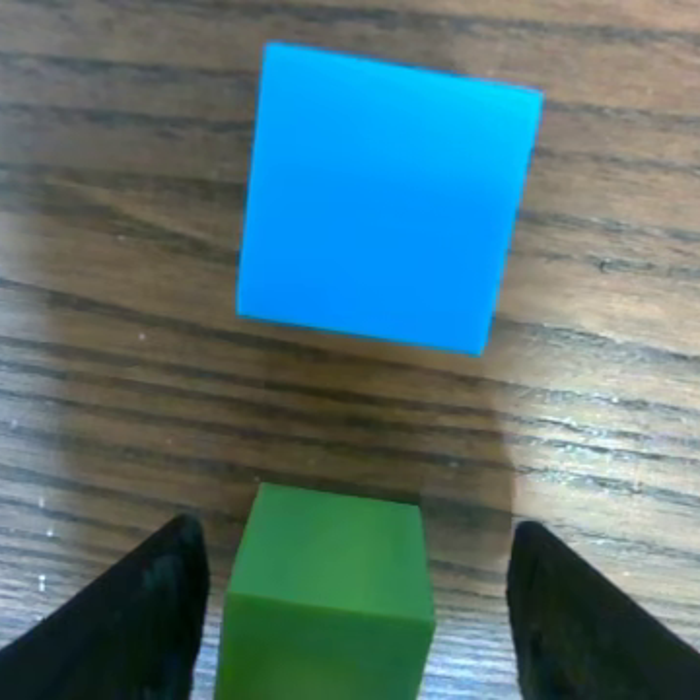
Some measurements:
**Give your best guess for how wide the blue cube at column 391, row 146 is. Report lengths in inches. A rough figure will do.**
1 in

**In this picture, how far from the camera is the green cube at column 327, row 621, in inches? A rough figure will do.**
3 in

